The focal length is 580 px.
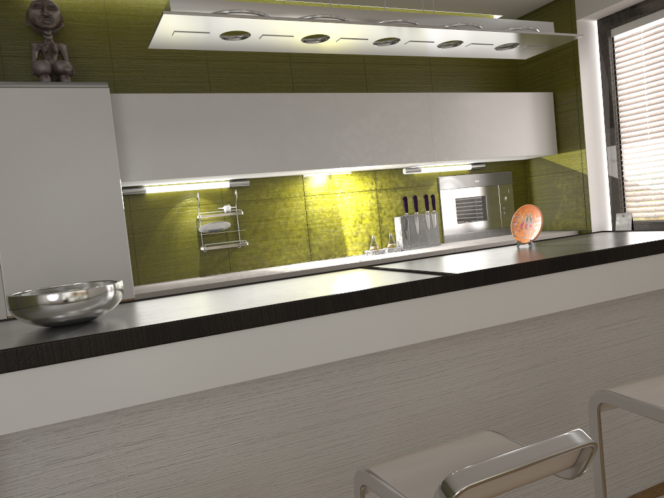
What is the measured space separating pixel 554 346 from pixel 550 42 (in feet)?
4.12

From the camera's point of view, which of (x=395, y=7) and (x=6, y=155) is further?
(x=395, y=7)

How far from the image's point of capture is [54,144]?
2581 millimetres

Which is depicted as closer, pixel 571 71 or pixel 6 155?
pixel 6 155

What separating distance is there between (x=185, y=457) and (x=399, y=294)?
0.81m

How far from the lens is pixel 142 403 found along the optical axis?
4.79 ft

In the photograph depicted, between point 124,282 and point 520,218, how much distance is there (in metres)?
1.88

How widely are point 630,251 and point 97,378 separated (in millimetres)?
1928

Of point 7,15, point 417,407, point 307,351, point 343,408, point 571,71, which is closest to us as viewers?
point 307,351

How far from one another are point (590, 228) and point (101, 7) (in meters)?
3.31

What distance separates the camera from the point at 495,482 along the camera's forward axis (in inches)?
46.3

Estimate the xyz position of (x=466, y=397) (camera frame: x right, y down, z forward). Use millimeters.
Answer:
(503, 554, 2150)

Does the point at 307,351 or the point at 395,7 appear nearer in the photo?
the point at 307,351

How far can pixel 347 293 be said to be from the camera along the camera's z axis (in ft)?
5.58

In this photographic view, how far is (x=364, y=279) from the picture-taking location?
2.01 m

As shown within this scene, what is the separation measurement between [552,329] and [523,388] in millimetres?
269

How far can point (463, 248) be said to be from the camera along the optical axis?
11.7ft

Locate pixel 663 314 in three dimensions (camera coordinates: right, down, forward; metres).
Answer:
(1.51, 0.30, 2.62)

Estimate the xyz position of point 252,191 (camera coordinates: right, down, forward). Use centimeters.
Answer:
(-48, -35, 346)

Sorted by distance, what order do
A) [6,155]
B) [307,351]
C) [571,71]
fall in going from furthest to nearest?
[571,71] > [6,155] > [307,351]

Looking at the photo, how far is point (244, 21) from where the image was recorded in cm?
177

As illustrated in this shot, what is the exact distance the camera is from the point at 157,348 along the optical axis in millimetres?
1475

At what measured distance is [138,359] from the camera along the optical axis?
1.46m
